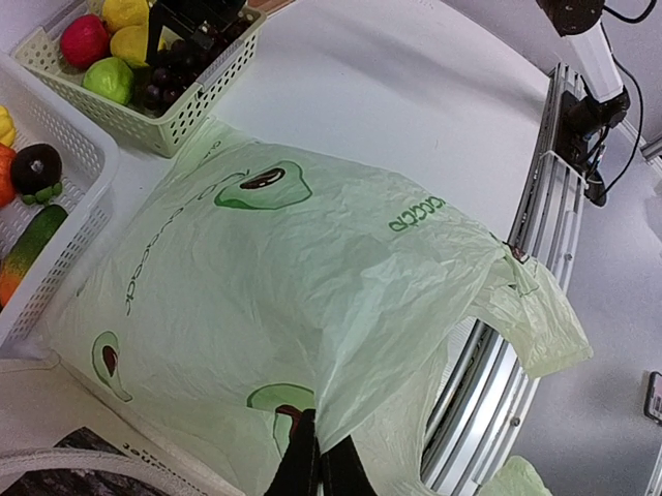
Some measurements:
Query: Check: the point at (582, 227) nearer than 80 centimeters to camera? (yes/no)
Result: yes
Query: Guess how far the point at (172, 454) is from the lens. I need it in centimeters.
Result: 26.6 centimeters
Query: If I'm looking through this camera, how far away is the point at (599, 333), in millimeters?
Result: 397 millimeters
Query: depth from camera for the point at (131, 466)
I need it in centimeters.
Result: 16.4 centimeters
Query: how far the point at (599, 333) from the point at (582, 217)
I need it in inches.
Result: 7.3 inches
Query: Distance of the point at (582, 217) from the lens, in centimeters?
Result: 45.6 centimeters
